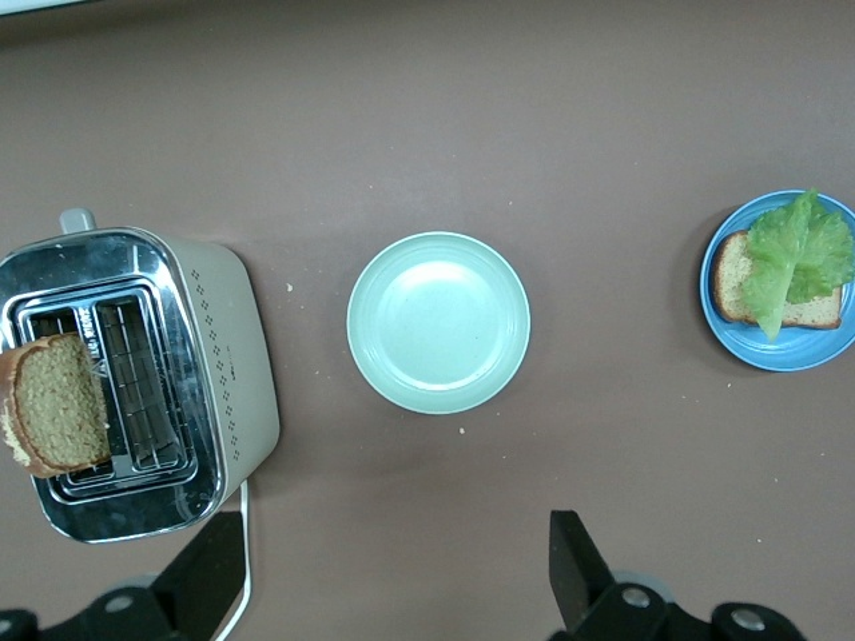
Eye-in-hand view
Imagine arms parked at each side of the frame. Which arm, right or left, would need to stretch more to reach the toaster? right
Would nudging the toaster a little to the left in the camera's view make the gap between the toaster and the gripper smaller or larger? larger
